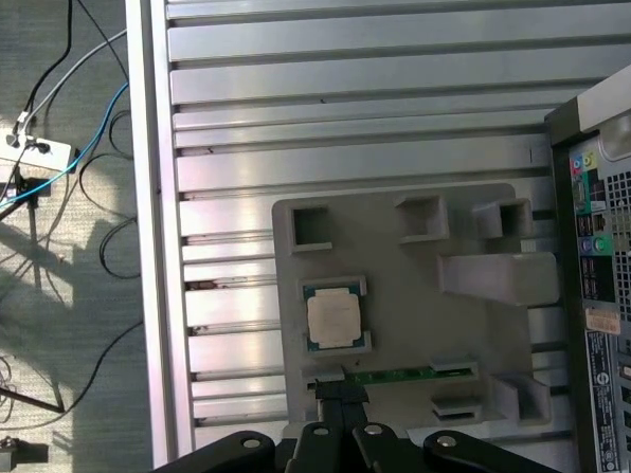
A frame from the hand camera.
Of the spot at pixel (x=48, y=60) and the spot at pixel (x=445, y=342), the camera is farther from the spot at pixel (x=48, y=60).
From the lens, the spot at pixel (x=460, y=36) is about 38.3 cm away.
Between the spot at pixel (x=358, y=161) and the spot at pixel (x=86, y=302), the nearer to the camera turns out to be the spot at pixel (x=358, y=161).
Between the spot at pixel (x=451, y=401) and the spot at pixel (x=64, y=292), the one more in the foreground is the spot at pixel (x=451, y=401).
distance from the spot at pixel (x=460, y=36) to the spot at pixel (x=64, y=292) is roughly 119.6 cm
